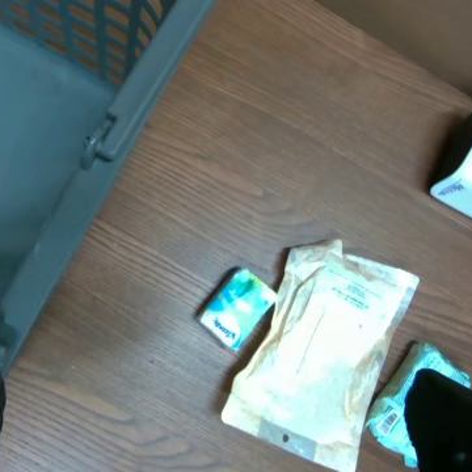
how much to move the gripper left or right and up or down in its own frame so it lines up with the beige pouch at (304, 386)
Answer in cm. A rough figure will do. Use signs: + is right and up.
11, -26
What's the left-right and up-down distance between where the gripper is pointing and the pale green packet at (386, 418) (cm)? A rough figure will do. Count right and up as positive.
20, -30
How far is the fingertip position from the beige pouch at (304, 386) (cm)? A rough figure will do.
38
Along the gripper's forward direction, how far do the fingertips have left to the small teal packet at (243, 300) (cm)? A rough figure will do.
30
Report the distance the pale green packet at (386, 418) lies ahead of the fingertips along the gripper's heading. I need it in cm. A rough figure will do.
25
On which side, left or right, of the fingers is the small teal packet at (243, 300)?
right
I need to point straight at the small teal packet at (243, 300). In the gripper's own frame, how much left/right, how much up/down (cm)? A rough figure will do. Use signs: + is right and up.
4, -18
